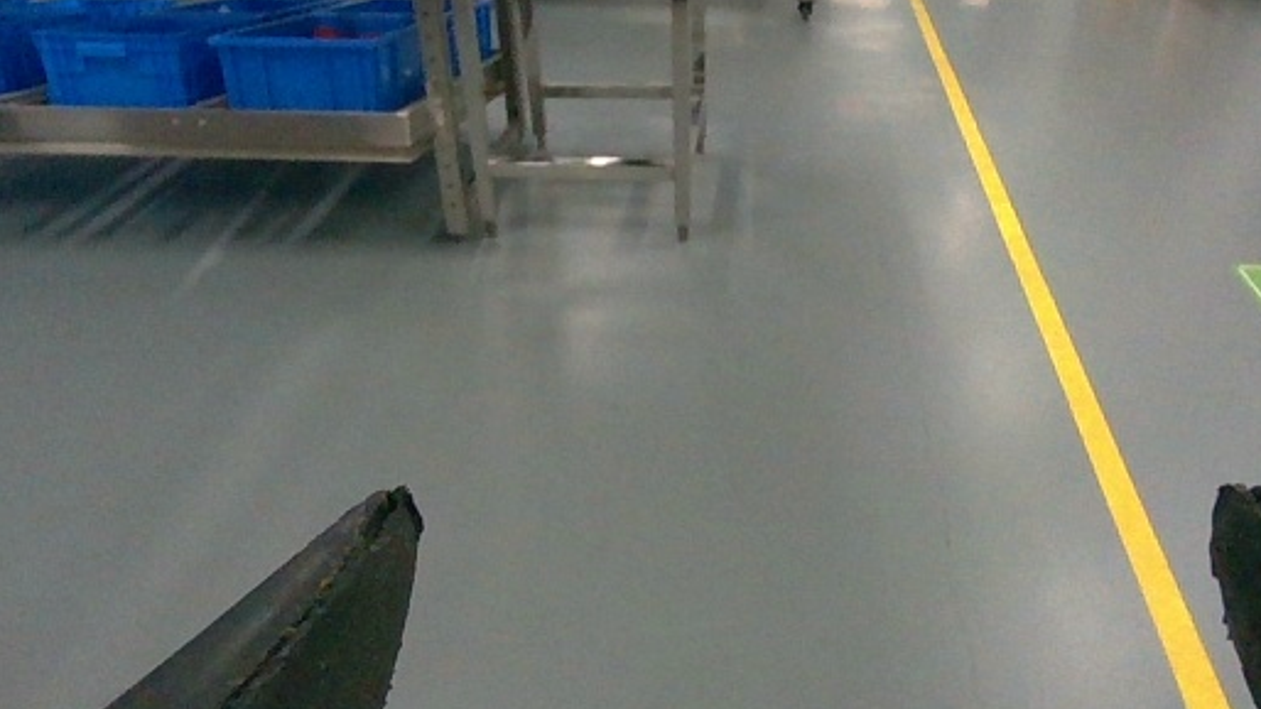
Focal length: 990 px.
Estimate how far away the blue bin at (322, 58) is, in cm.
199.5
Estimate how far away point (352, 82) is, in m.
2.05
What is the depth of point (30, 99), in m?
2.17
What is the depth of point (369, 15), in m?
2.44
